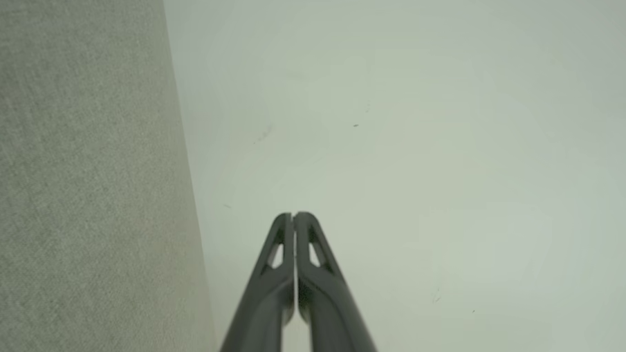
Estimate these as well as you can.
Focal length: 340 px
distance from camera to pixel column 424, row 132: 0.538 m
pixel column 37, row 146 distance from lens: 0.151 m
sensor-to-pixel column 516, row 14 distance: 0.459 m
pixel column 155, row 187 camera range: 0.275 m
measured distance pixel column 24, row 257 to pixel column 37, row 146: 0.052 m
